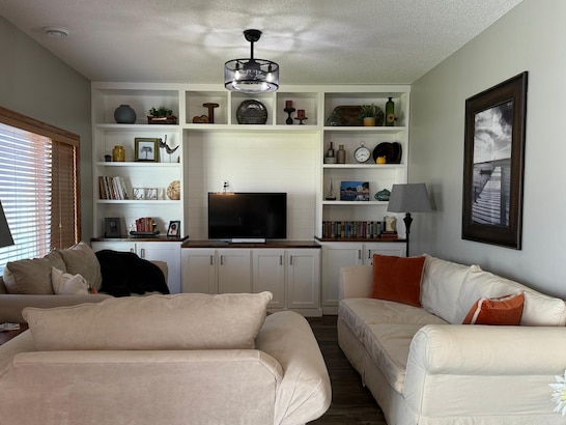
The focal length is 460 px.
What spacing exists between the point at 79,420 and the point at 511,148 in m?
3.11

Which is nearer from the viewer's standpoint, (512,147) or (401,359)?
(401,359)

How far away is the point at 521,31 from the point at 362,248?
9.03 ft

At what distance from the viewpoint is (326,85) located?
5.34 metres

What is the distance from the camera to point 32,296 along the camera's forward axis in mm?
2627

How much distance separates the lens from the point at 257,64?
11.8ft

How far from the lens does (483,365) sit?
6.90 ft

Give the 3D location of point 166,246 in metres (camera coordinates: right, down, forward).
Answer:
(-1.31, 0.38, 5.10)

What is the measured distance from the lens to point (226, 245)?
5.19m

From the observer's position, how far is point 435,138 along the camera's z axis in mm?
4659

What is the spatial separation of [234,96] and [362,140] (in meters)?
1.66

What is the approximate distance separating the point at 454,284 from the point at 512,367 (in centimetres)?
122

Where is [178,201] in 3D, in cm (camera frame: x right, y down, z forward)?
(-122, -13, 532)

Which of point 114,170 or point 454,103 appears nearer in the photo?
point 454,103

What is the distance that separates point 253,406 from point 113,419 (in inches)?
19.3

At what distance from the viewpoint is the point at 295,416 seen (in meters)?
1.64

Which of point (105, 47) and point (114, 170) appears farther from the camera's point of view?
point (114, 170)

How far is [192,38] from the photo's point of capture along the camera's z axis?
384 centimetres

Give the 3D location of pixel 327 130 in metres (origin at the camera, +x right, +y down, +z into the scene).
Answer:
(0.51, -0.96, 5.37)

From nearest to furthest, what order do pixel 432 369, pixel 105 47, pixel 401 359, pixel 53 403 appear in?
pixel 53 403, pixel 432 369, pixel 401 359, pixel 105 47

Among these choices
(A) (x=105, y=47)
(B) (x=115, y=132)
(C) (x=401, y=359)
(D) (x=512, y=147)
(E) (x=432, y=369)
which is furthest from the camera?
(B) (x=115, y=132)

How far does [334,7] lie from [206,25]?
3.26 feet

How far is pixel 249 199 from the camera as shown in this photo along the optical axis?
5444 mm
